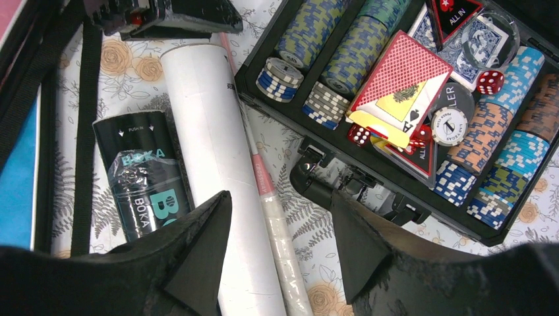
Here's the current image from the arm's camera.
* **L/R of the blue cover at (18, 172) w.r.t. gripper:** Left
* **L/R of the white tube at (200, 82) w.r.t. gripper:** Left
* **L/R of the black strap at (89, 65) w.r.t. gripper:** Left
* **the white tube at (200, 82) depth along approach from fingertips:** 5 inches
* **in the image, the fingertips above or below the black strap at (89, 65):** Below
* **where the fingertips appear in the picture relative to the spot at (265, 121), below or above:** Below
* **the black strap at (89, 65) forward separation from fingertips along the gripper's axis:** 8 inches
